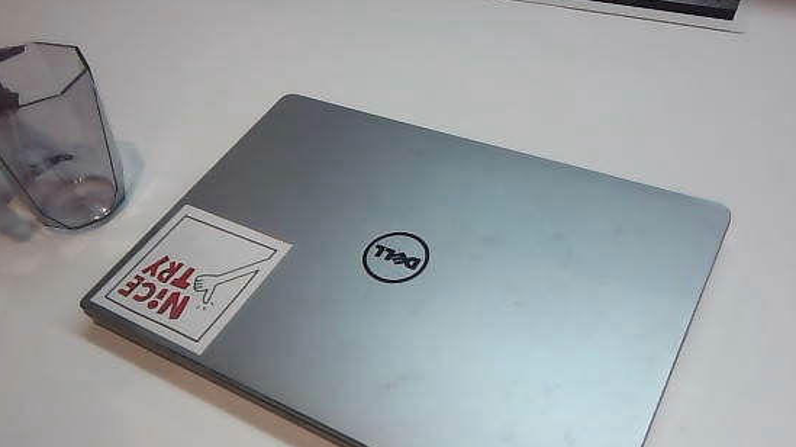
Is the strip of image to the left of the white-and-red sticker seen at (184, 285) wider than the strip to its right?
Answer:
no
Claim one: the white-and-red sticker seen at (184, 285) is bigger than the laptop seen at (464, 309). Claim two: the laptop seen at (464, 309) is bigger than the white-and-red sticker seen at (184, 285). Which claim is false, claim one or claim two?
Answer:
claim one
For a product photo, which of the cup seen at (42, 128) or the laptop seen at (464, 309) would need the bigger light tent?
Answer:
the laptop
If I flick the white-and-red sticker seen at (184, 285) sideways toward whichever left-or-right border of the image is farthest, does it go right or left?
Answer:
right
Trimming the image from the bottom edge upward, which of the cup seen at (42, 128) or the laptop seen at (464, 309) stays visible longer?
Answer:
the cup
